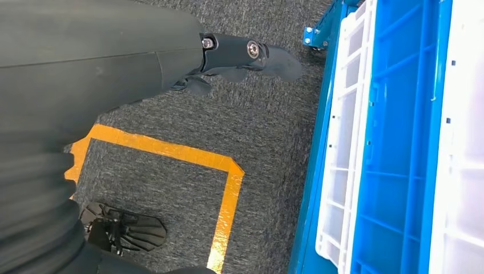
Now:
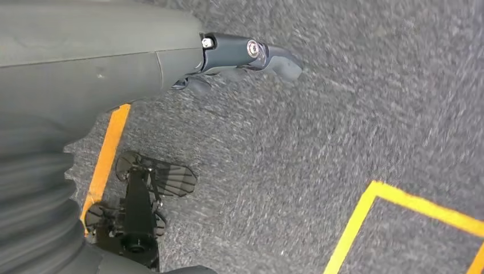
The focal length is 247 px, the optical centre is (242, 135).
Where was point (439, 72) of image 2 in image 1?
hidden
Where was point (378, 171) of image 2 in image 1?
hidden
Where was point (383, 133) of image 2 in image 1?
hidden
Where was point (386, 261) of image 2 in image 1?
out of view
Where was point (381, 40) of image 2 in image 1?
hidden
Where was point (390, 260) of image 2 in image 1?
out of view
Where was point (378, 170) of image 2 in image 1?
hidden
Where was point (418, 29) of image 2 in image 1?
hidden
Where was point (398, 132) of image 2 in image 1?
hidden
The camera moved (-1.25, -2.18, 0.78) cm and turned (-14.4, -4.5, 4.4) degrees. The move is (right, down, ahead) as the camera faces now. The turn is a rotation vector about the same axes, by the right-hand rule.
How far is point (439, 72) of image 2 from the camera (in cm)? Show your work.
In image 1: hidden, so can't triangulate
Estimated depth: about 48.9 cm
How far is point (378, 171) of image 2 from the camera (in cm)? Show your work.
In image 1: hidden, so can't triangulate
Estimated depth: about 49.9 cm
